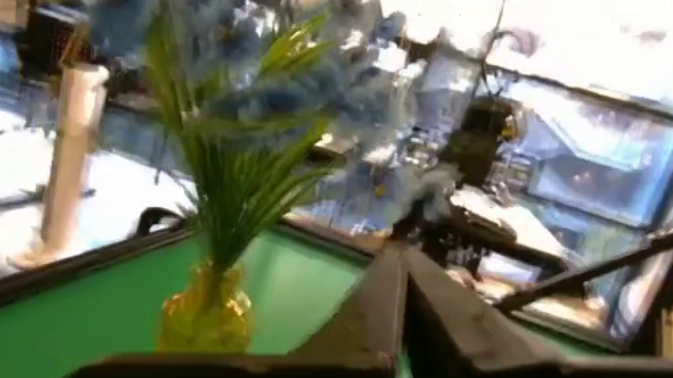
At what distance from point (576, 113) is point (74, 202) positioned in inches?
128.61

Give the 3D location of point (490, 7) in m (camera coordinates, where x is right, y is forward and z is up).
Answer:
(1.113, 3.052, 1.312)

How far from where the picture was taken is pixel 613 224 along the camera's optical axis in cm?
313.0

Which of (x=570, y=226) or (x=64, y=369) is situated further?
(x=570, y=226)

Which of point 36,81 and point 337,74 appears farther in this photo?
point 36,81

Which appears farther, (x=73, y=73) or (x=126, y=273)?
(x=73, y=73)

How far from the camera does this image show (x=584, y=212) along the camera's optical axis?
3184 mm

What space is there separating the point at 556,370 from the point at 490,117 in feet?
1.951

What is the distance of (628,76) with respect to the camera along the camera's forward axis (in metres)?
2.929

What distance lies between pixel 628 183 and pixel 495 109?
3159 millimetres

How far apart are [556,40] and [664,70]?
753 mm

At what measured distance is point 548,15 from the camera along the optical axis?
2.992m

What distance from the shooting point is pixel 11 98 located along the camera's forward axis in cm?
332.3

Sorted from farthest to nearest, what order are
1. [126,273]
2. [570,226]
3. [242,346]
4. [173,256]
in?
[570,226] > [173,256] > [126,273] > [242,346]

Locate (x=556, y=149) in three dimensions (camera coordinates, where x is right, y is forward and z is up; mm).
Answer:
(1676, 3176, 302)

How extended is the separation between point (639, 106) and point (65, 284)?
3.552 m

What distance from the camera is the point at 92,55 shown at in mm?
2102

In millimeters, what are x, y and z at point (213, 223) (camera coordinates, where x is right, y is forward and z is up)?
(-76, 270, -21)

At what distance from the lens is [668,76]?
2855 mm

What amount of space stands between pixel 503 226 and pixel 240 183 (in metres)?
1.009

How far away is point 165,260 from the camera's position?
59.0cm

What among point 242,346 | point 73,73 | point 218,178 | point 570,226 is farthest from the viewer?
point 570,226

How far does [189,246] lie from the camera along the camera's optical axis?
0.659 meters
